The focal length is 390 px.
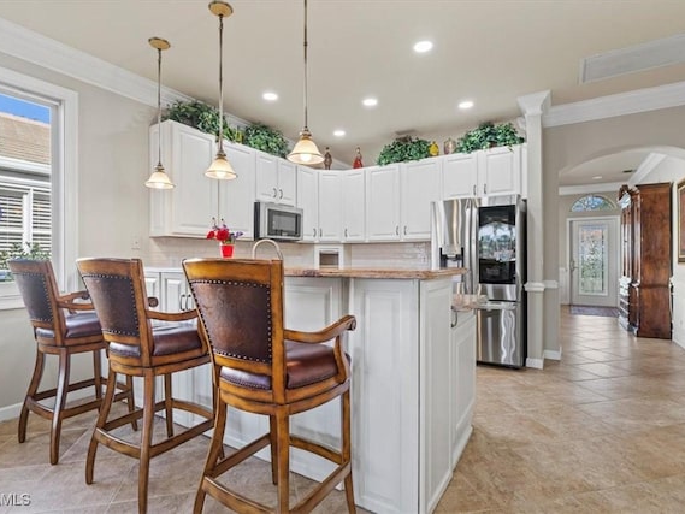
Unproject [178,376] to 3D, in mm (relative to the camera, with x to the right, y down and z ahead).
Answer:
(-1128, 820, 2622)

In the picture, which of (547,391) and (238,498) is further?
(547,391)

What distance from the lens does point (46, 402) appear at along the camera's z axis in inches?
115

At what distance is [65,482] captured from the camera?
77.2 inches

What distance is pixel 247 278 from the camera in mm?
1278

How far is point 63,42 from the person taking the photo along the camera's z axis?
9.32 ft

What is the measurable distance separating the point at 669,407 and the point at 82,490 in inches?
158

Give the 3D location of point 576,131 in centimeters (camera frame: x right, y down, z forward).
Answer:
(256, -137, 430)

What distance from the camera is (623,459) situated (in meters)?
2.27

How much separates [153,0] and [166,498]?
2.86 metres

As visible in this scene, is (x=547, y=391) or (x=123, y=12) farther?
(x=547, y=391)

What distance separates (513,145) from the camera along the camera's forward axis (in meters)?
4.20

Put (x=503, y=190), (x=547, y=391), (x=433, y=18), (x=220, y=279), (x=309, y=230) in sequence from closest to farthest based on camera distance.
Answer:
(x=220, y=279), (x=433, y=18), (x=547, y=391), (x=503, y=190), (x=309, y=230)

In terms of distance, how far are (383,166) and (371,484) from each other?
3.96 meters

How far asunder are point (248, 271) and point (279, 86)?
2917 mm

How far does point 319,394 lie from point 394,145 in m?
4.16

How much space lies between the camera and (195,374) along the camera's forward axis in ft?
8.32

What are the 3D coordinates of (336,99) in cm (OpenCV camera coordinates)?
(-7, -162, 396)

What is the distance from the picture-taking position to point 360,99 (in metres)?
3.98

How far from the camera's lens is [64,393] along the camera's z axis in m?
2.16

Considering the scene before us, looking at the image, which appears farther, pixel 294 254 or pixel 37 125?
pixel 294 254

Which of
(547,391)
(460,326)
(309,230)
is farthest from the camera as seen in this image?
(309,230)

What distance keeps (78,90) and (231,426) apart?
9.43 feet
